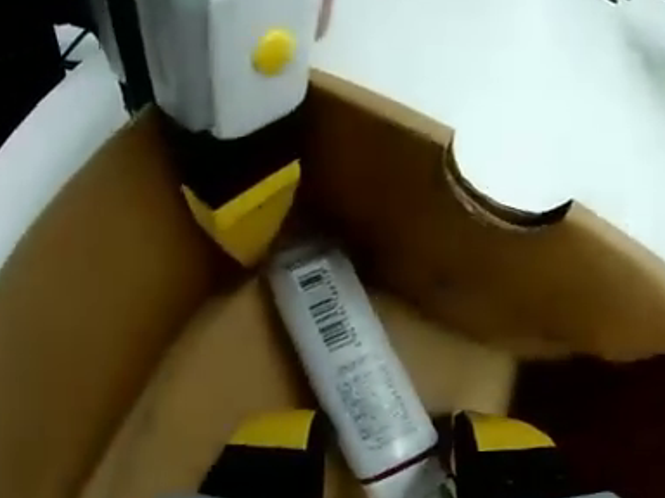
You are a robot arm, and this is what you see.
nearer of the spot at (650, 106) and the spot at (191, 232): the spot at (191, 232)
the spot at (193, 334) z distance from camera: 138 millimeters
estimated depth of the spot at (577, 108): 220 millimeters
the spot at (458, 125) compared to the spot at (175, 274), nearer: the spot at (175, 274)
the spot at (177, 398) distance from viewpoint: 127 millimeters
estimated 3D distance, the spot at (191, 232) to the spot at (193, 334): 48 millimeters
